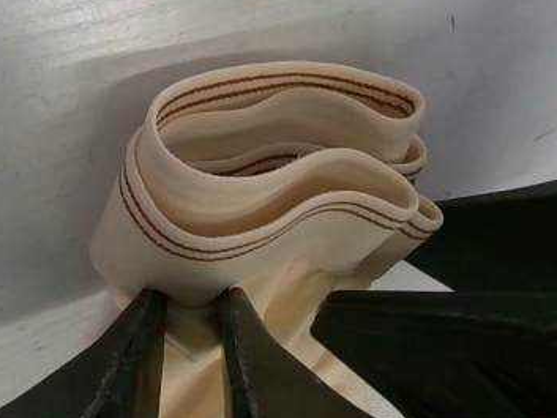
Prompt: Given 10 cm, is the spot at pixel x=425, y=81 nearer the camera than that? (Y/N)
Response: N

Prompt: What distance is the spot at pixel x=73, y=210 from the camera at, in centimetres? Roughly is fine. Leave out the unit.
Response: 13

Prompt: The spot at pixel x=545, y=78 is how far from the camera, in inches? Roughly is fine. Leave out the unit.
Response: 8

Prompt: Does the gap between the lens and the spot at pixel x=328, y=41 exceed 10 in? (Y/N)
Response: N

